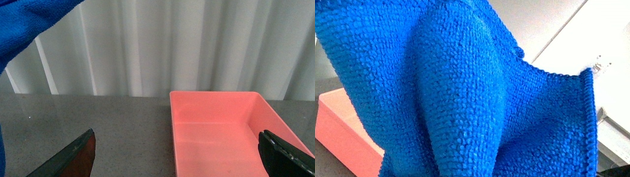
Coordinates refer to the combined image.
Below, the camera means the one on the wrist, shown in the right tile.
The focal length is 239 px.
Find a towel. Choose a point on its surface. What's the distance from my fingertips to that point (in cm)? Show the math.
Where the fingertips would meet: pixel (460, 173), depth ≈ 10.2 cm
Towel: pixel (457, 108), depth ≈ 7.6 cm
Forward = object depth - fingertip depth = 7.6 - 10.2 = -2.6 cm
Right of the fingertips ≈ -0.3 cm
Down from the fingertips ≈ -2.6 cm
Distance = √(forward² + right² + down²) = √((-2.6)² + (-0.3)² + (-2.6)²) = 3.7 cm
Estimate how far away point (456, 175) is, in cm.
7.1
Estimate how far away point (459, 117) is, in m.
0.07
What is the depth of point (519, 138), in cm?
11.3
